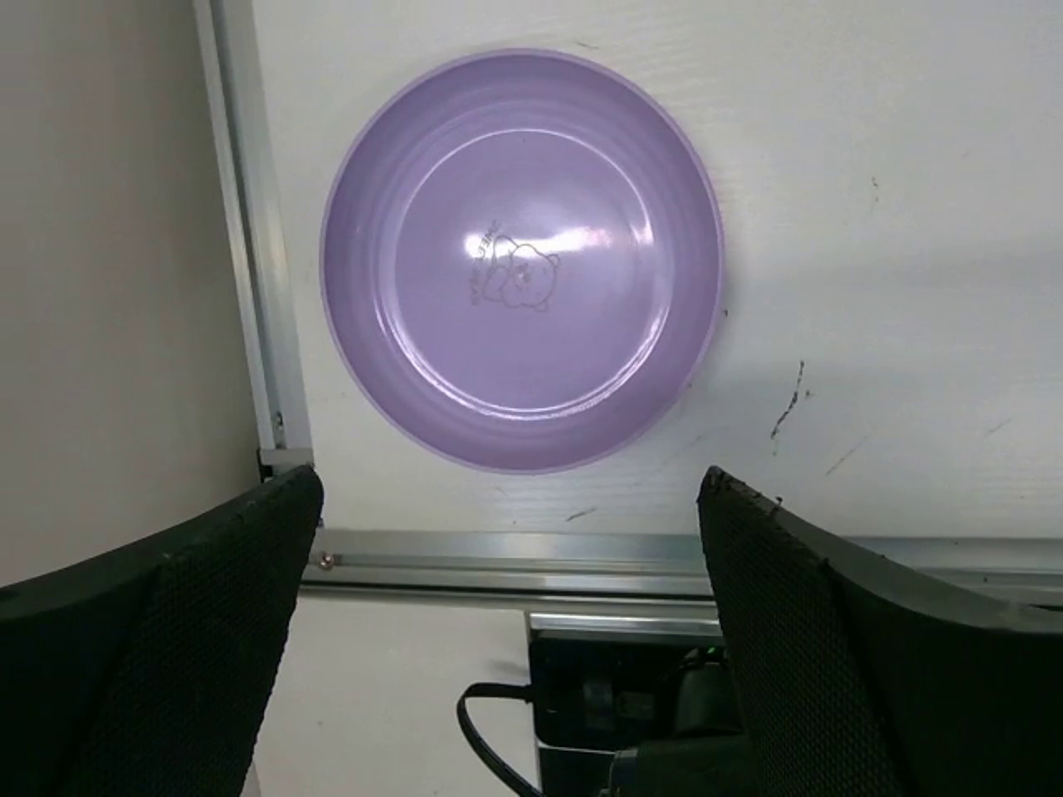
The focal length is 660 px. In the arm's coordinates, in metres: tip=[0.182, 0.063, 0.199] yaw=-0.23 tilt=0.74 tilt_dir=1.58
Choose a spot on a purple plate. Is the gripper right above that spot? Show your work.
Purple plate: pixel (524, 259)
Going straight down, the gripper lands at: (604, 377)
Offset right in the image ≈ -0.040 m
Offset up in the image ≈ 0.058 m
Image right, in the arm's axes = (cos(yaw), sin(yaw)) = (cos(-0.23), sin(-0.23)) = (0.974, -0.228)
Image up, in the arm's axes = (-sin(yaw), cos(yaw)) = (0.228, 0.974)
Move = offset right * image right + offset up * image up = -0.040 * (0.974, -0.228) + 0.058 * (0.228, 0.974) = (-0.026, 0.066) m
Target = tip + move = (0.182, 0.063) + (-0.026, 0.066) = (0.156, 0.129) m
Distance to move = sqrt((-0.026)^2 + 0.066^2) = 0.071 m
Lined up (within 0.02 m)? 0.071 >= 0.02, so no
